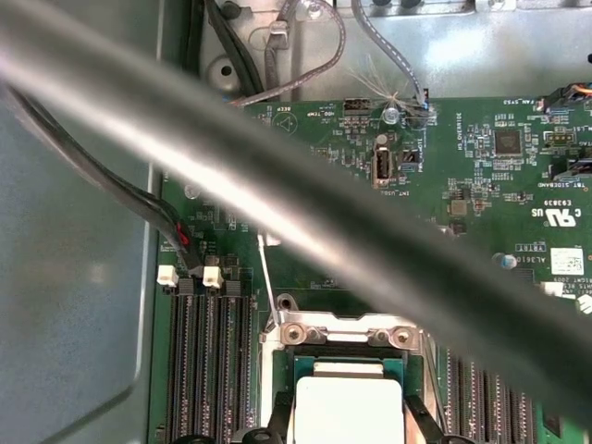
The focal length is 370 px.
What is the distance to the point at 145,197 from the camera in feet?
0.406

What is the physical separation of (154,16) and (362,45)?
0.105 metres

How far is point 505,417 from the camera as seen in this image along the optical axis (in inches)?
5.90

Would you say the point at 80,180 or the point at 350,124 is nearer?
the point at 80,180

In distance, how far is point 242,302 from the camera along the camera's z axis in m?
0.167

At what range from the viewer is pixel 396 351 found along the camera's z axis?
15.6 centimetres

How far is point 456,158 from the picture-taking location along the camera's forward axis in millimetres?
166

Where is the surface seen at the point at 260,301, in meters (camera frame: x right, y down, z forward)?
(-0.017, 0.034, 0.168)

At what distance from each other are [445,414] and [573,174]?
116 millimetres

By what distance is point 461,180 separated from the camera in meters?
0.165

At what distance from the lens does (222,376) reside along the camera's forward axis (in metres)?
0.164

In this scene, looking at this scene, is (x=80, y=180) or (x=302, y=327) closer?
(x=80, y=180)

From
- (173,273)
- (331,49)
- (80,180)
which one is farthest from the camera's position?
(331,49)

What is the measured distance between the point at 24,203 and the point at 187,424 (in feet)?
0.384

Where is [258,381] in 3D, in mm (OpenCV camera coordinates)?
(-17, 69, 163)

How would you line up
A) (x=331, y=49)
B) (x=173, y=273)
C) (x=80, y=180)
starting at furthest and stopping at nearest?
1. (x=331, y=49)
2. (x=173, y=273)
3. (x=80, y=180)

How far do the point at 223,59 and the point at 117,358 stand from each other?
0.157m

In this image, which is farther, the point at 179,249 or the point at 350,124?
the point at 350,124

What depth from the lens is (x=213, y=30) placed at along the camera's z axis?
0.667ft

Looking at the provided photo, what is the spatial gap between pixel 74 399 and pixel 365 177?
143 millimetres

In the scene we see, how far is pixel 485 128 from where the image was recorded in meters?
0.166

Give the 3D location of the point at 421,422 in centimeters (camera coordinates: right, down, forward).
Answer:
(4.5, 7.1, 13.1)

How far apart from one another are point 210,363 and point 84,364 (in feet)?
0.174
